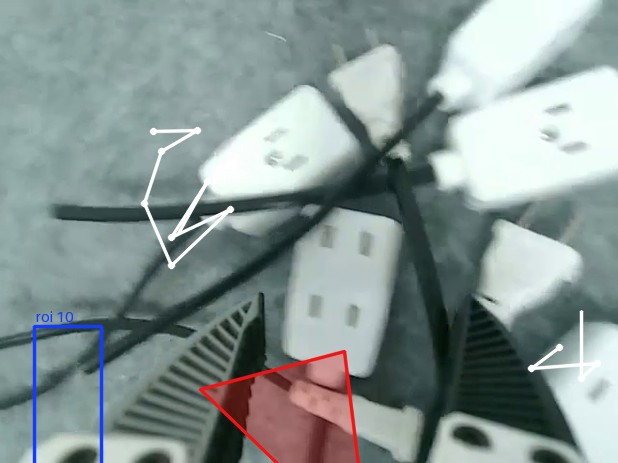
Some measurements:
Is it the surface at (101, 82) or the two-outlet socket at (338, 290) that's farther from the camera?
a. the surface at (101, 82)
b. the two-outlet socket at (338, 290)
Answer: a
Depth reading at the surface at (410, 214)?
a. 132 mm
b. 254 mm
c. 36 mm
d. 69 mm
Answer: a
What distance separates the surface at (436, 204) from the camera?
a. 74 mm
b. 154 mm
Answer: b
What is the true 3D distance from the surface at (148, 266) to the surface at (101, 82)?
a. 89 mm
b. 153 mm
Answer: a
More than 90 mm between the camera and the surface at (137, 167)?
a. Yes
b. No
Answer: a
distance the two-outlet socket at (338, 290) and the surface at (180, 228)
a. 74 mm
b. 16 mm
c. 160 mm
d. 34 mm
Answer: a
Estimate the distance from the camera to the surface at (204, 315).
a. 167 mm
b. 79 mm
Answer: a
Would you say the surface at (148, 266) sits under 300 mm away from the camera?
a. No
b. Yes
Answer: b
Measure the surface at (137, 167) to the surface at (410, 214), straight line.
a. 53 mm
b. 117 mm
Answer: b
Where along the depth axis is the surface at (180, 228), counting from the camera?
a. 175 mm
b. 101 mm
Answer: a
